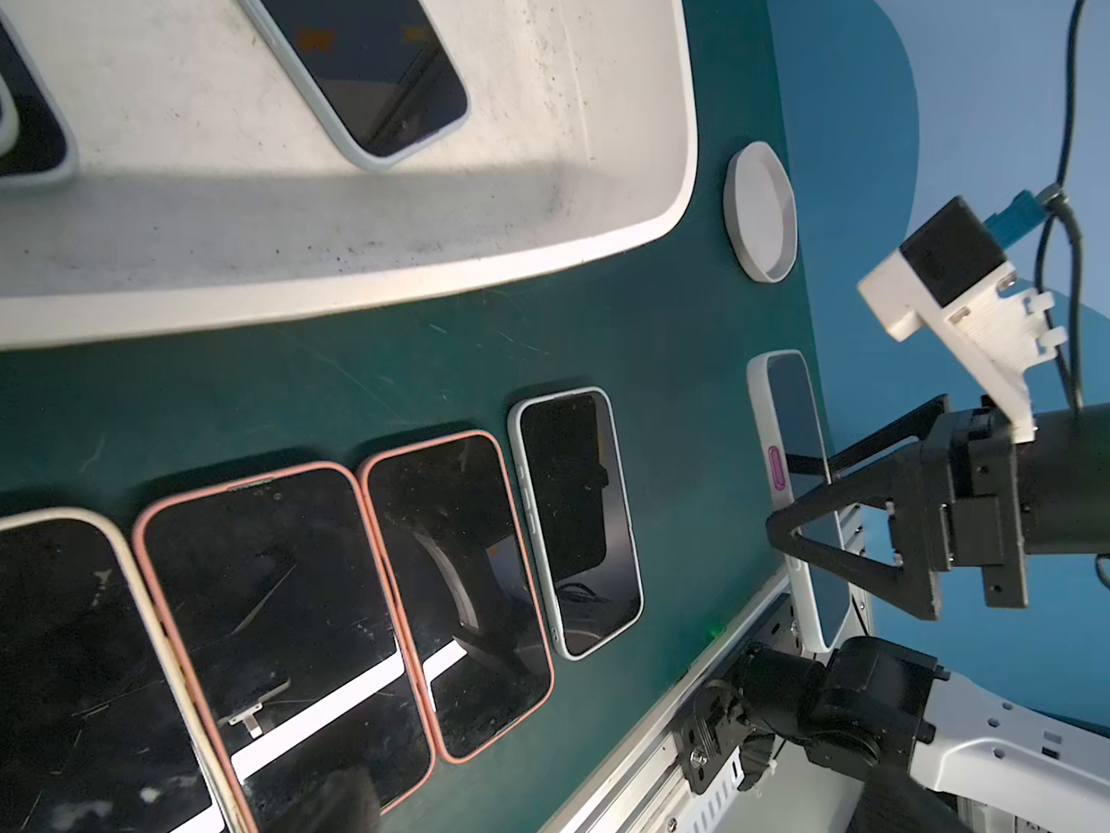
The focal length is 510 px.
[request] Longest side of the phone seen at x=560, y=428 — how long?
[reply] 152 millimetres
